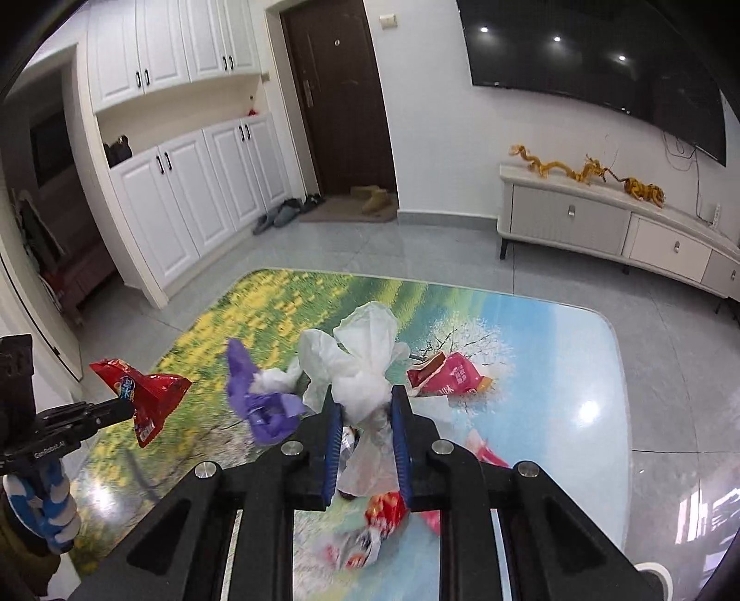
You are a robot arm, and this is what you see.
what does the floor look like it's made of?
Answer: shiny grey tiles
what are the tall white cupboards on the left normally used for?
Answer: They're used for storing household things like shoes or coats.
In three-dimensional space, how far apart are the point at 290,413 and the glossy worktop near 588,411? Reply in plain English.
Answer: I get 0.26 metres.
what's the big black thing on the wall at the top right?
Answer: a wall-mounted TV
